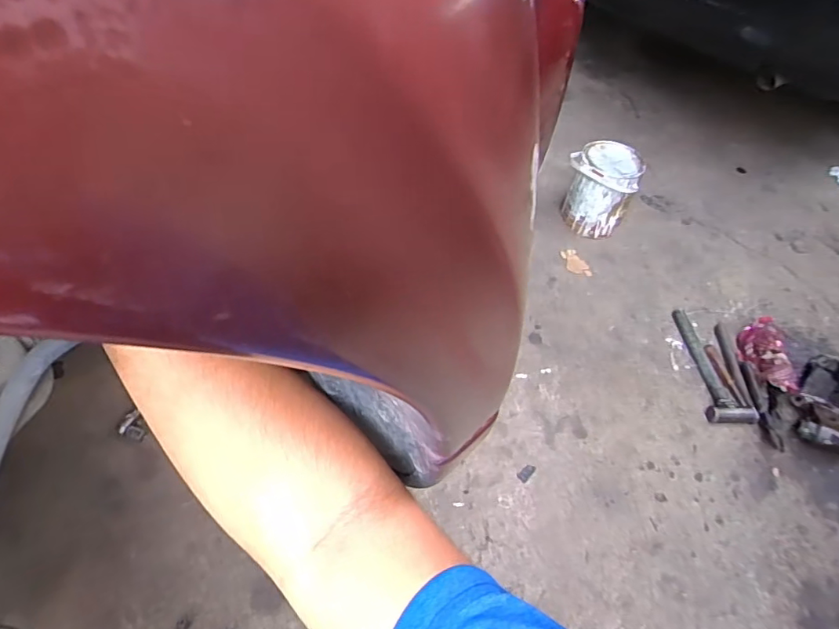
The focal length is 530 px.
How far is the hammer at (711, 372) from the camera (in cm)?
116.3
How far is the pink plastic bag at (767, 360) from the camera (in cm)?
114.2
